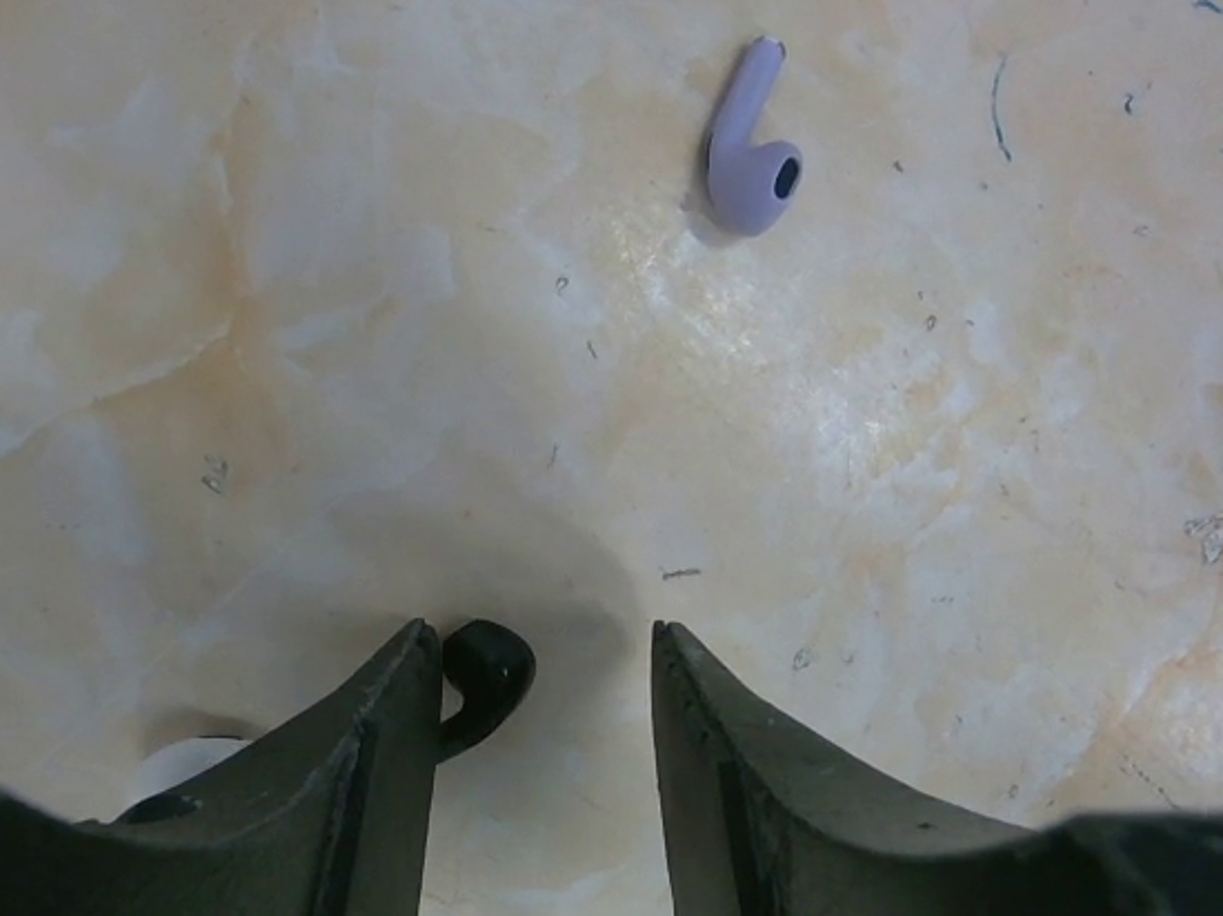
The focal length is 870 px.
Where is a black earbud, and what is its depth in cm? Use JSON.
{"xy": [485, 665], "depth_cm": 15.1}
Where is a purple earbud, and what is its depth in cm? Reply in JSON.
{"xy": [748, 161], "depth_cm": 13.9}
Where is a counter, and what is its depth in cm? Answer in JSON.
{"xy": [90, 334], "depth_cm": 13.5}
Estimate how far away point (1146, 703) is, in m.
0.185
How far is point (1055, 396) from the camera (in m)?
0.169
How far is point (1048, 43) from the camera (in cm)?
15.7
